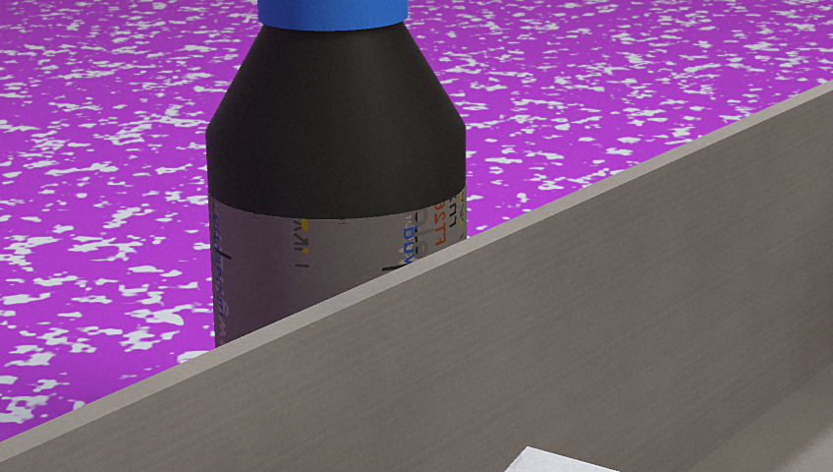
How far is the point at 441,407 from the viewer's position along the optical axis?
0.297 metres

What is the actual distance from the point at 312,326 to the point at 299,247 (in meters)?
0.075

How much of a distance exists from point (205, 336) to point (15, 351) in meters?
0.050

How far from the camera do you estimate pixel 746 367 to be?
0.398m

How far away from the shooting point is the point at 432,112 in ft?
1.128

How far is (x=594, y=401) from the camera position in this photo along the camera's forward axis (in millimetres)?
342

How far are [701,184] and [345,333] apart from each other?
0.391 feet

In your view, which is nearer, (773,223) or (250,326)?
(250,326)

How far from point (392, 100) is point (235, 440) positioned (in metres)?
0.103

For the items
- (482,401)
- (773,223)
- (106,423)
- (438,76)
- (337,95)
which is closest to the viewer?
(106,423)

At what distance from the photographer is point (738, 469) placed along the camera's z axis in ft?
1.254

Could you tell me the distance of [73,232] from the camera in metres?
0.567

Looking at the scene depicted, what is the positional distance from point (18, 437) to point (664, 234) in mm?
166

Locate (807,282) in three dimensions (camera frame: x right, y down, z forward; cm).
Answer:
(9.4, 1.1, 42.0)

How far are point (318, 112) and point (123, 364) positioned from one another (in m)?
0.145

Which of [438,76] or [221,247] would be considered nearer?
[221,247]

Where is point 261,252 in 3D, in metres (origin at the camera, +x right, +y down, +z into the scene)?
(-0.030, 0.003, 0.341)

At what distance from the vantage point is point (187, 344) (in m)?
0.468

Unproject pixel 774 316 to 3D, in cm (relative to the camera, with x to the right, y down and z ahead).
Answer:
(8.3, 1.9, 40.7)

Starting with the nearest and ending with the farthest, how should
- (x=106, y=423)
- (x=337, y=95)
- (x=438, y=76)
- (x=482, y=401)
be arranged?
(x=106, y=423), (x=482, y=401), (x=337, y=95), (x=438, y=76)

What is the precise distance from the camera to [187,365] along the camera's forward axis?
248mm

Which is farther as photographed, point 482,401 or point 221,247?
point 221,247

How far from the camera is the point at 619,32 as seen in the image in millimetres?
887
